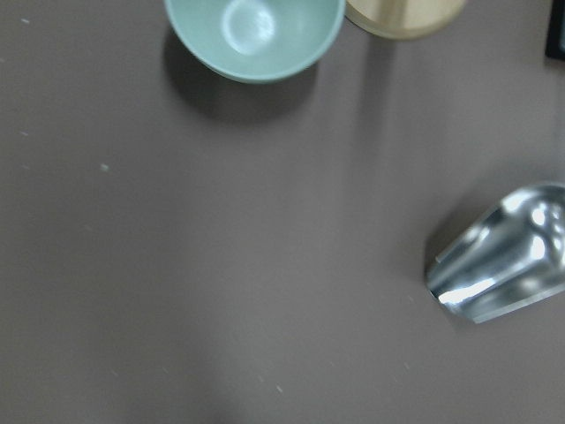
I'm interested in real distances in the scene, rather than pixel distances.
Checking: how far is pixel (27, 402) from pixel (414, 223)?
Around 36.5 centimeters
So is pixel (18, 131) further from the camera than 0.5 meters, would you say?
Nope
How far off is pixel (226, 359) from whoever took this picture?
Around 35.5 centimeters
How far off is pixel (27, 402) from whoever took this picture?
Around 33.4 centimeters
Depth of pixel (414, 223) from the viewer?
Around 37.8 centimeters
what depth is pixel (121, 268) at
Around 34.4 centimeters
